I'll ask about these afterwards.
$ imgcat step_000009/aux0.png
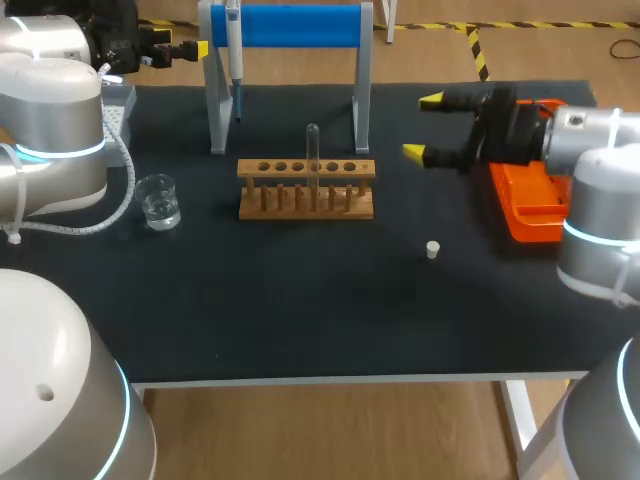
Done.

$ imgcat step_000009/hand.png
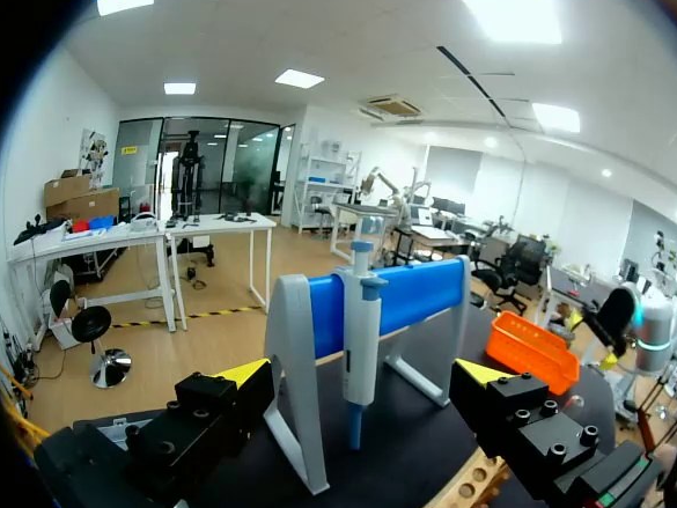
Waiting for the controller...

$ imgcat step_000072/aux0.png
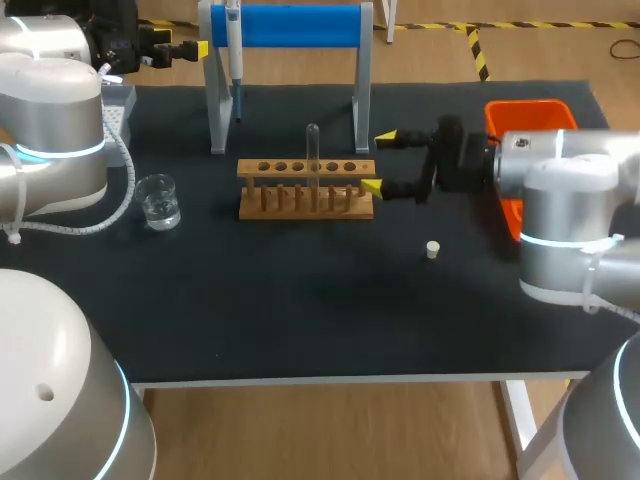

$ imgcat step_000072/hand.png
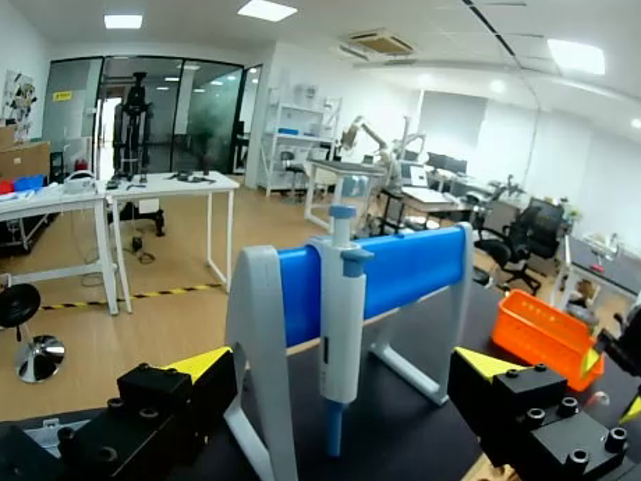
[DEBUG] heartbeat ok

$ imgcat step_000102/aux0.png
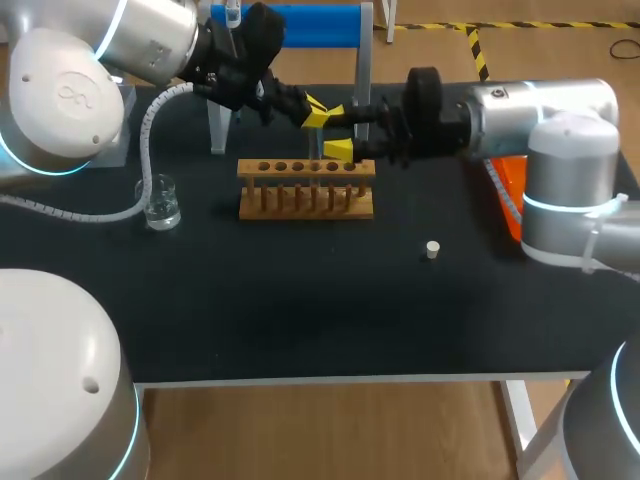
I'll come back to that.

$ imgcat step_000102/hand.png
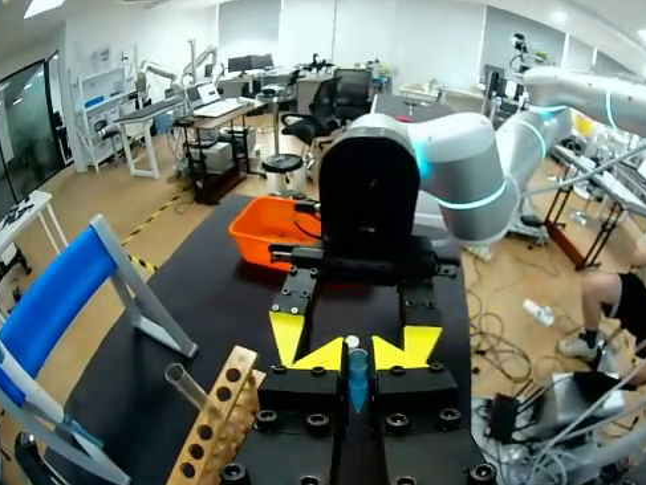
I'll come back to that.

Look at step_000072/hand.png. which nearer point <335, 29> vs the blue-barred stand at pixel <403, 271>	The blue-barred stand at pixel <403, 271>
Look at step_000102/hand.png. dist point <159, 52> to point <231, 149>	3.47 m
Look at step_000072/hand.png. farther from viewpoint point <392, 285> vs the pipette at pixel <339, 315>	Point <392, 285>
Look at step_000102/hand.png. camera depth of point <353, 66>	3.99 m
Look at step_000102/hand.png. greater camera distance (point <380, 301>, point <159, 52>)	Point <159, 52>
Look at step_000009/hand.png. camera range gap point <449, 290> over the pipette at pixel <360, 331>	0.13 m
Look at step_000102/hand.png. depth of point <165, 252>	1.80 m
